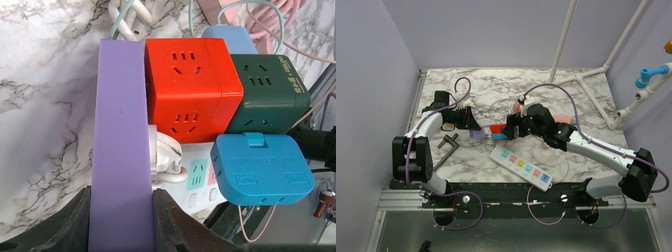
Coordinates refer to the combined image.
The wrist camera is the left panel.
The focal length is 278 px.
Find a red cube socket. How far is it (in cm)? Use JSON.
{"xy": [191, 87], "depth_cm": 17.6}
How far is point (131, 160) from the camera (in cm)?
14.6
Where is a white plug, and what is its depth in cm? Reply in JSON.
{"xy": [166, 152], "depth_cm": 17.5}
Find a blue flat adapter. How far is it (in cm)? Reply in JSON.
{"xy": [260, 168], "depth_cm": 19.2}
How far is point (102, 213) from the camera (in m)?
0.130
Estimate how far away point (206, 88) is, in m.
0.176
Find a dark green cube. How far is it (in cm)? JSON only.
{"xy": [267, 90], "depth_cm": 19.3}
